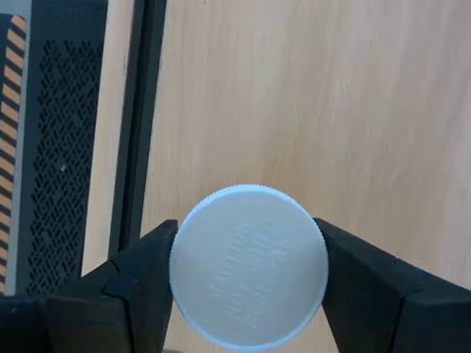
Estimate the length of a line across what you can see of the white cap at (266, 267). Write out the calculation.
True span ≈ 4.2 cm
Edge pixels: (170, 267), (327, 267)
Span in pixels = 327 − 170 = 157 px
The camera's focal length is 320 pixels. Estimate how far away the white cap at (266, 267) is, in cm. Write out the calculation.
Distance from the camera = focal length × true span / span in pixels = 320 × 4.2 / 157 = 8.6 cm
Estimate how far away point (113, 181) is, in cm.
17.2
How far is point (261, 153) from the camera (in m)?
0.15
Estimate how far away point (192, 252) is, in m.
0.09
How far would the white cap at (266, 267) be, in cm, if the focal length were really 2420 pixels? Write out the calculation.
Distance from the camera = focal length × true span / span in pixels = 2420 × 4.2 / 157 = 64.7 cm
